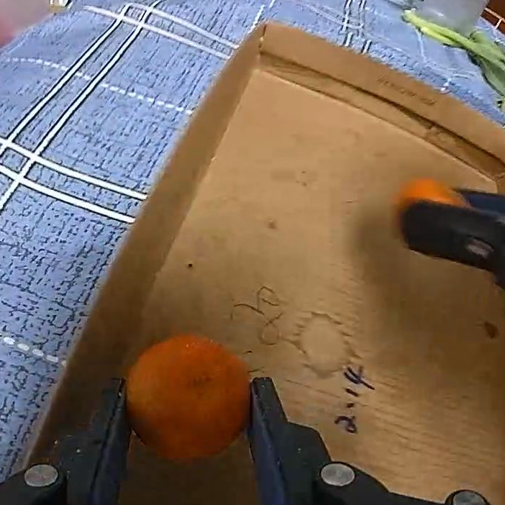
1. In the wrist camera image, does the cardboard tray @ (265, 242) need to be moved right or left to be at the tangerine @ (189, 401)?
Left.
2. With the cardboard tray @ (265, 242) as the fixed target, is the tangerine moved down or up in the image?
Up.
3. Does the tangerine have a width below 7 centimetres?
Yep.
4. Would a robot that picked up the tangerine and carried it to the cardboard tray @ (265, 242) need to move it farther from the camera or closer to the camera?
Farther.
